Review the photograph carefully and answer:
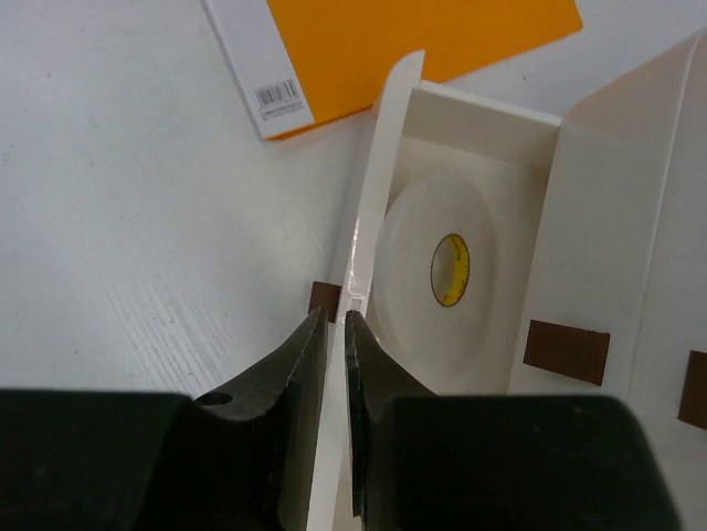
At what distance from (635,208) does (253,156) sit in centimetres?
21.2

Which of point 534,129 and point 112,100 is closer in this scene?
point 534,129

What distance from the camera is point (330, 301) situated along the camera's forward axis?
9.03 inches

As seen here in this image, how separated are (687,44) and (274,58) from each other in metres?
0.218

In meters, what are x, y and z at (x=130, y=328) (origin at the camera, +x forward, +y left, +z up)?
(0.267, 0.138, -0.035)

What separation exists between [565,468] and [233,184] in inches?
10.67

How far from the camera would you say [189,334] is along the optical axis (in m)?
0.272

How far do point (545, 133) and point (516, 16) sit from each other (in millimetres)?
118

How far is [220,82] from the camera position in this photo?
274mm

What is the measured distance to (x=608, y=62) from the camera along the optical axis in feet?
1.028

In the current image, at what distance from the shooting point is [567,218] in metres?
0.204

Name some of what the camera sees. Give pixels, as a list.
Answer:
- white tape roll [430, 266]

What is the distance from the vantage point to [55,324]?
0.853ft

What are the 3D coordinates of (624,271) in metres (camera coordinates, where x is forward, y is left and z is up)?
(0.162, -0.102, 0.000)

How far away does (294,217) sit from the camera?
28.2cm

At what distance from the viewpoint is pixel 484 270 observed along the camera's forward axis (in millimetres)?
287

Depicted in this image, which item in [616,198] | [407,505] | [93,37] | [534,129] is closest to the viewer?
[407,505]

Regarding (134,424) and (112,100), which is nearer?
(134,424)
